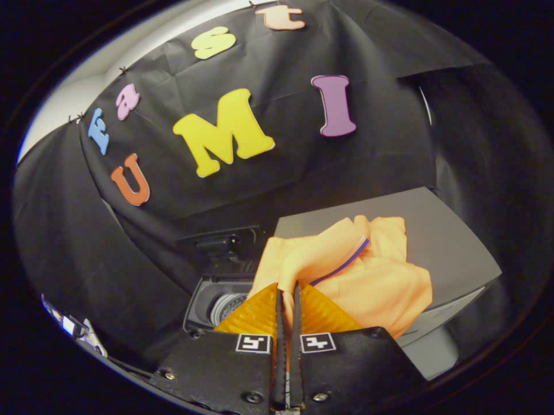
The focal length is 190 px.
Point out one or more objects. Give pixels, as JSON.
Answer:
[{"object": "orange garment", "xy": [366, 276]}]

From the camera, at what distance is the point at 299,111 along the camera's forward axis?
569mm

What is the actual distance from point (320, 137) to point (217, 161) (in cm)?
41.3

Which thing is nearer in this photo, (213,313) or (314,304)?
(314,304)

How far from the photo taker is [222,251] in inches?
20.82

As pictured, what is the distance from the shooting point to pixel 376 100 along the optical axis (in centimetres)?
48.7

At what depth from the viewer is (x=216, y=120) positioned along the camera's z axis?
607 mm

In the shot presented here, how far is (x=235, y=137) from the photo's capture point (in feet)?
2.107

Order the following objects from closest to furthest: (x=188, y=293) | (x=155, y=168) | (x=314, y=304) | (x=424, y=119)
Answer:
1. (x=314, y=304)
2. (x=424, y=119)
3. (x=155, y=168)
4. (x=188, y=293)

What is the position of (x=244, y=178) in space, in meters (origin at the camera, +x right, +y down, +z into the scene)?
(-0.132, -0.131, 0.733)

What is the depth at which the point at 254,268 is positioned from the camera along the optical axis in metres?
0.567

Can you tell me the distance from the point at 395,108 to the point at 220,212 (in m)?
0.900

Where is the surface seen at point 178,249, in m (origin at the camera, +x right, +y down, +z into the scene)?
(-0.608, 0.290, 0.999)

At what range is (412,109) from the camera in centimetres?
46.0

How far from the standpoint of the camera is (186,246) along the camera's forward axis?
56.2 cm

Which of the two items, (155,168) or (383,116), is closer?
(383,116)

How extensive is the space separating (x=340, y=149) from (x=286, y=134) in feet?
0.686

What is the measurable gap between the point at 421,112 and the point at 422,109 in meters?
0.014
